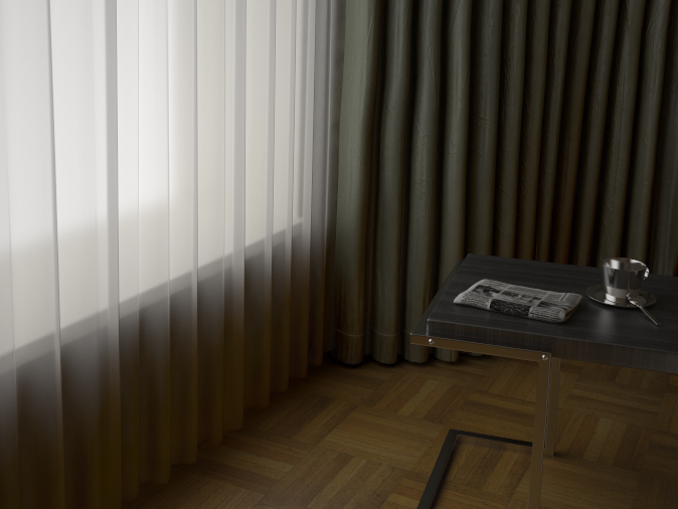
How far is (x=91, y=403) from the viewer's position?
182 centimetres

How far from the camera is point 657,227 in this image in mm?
3101

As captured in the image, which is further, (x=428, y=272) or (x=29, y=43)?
(x=428, y=272)

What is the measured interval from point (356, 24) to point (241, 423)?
3.79 feet

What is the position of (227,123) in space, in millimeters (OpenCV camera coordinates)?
(-267, -316, 2126)

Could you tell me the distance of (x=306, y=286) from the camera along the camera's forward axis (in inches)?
102

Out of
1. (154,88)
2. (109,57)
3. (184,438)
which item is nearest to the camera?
(109,57)

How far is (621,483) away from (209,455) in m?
1.02

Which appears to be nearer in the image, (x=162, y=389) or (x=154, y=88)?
(x=154, y=88)

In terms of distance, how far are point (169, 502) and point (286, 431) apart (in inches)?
16.6

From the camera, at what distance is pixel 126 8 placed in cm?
174

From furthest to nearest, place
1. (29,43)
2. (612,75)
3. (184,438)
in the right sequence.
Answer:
(612,75) → (184,438) → (29,43)

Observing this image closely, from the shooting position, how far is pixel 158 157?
1897mm

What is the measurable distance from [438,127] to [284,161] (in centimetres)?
54

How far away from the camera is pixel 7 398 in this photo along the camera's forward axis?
5.32 ft

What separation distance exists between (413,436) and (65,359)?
1.01 meters

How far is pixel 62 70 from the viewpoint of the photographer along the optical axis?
164 centimetres

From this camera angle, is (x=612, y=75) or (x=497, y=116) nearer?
(x=497, y=116)

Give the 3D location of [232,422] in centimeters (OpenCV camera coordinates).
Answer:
(-27, 43, 236)

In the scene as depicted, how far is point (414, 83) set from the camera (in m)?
2.65

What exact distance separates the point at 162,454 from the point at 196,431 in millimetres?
118

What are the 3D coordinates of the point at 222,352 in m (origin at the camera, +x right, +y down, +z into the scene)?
(-0.28, 0.24, 2.23)

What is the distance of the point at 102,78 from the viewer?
1.70m
